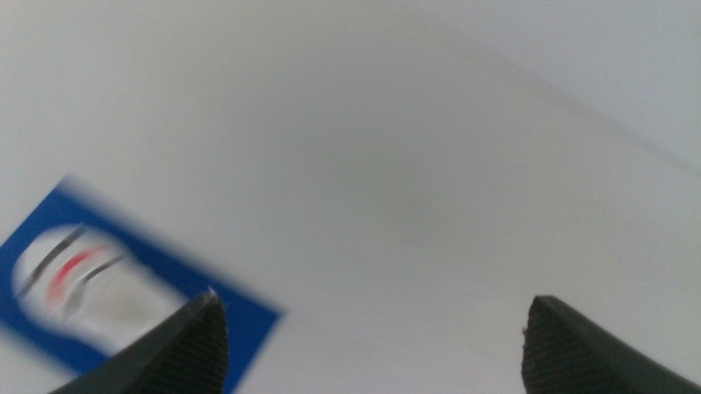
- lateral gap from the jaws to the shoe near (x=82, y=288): Left by 181 mm
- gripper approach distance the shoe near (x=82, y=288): 182 mm
